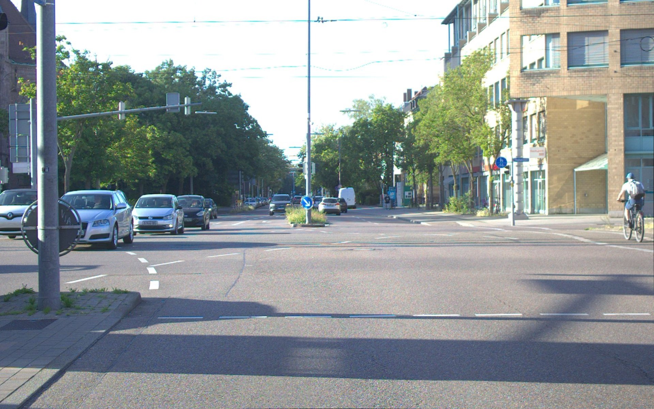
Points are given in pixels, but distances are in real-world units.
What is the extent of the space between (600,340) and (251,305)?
15.5ft

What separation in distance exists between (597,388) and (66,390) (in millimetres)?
3872

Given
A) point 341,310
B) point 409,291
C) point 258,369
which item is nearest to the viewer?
point 258,369

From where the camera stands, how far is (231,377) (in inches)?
354

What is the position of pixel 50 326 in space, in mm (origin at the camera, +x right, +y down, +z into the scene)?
(-2842, 1299, 12112)

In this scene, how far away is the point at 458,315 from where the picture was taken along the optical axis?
512 inches

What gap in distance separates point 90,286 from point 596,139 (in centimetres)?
6244

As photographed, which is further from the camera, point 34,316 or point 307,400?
point 34,316

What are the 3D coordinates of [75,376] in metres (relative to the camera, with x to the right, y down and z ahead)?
(-1.95, 1.37, 9.14)

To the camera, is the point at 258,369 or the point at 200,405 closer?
the point at 200,405

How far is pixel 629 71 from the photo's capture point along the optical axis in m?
64.0

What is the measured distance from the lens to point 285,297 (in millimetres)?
15054

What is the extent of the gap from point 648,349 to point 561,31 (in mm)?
56723

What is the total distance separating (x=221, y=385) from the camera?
28.6ft

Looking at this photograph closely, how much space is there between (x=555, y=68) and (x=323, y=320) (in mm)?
55106

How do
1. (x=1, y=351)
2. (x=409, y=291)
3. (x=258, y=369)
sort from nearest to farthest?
1. (x=258, y=369)
2. (x=1, y=351)
3. (x=409, y=291)

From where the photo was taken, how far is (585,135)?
248ft

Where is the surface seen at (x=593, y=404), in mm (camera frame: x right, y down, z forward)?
(1838, 1381, 7976)

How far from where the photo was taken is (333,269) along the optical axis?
1967 cm

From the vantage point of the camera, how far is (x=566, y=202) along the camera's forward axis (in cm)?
7568

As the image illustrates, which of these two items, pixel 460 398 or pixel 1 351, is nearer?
pixel 460 398

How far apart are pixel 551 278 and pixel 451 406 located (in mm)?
9696

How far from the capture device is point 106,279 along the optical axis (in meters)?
18.2
